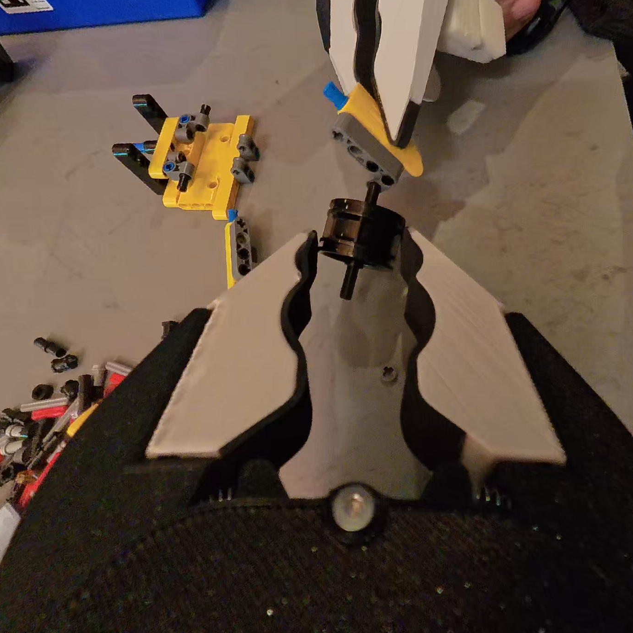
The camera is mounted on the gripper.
[request] how far is the grey table at <515, 213> from the yellow plate at <204, 165> in real life
Report lengths in inches. Format: JSON
[reply] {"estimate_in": 6.7}
[request] how far is point <563, 399> from point <277, 458> in real life
Report lengths in inches. Format: JSON
[reply] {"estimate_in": 2.2}
[request] how far is point <511, 416> from the black wheel hub at <362, 233> in real life
Report lengths in inches. Format: JSON
[reply] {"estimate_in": 3.1}
